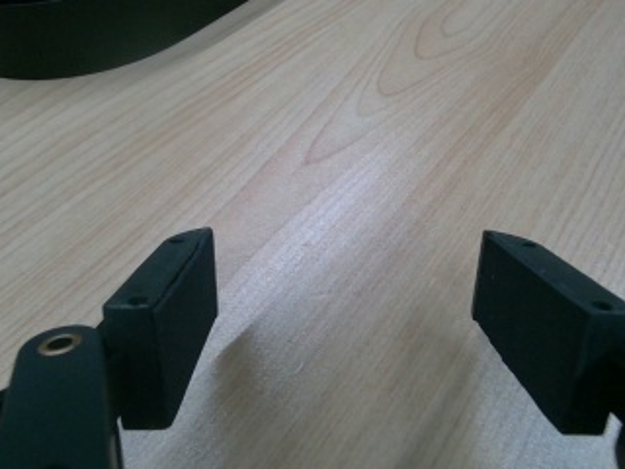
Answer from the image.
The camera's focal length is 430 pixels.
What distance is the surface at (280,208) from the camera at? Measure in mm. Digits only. 136
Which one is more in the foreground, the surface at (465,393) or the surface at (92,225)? surface at (465,393)
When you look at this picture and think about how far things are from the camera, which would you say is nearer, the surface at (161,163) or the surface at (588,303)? surface at (588,303)
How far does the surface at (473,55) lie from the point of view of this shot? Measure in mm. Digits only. 180
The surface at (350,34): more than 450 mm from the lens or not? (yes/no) No.
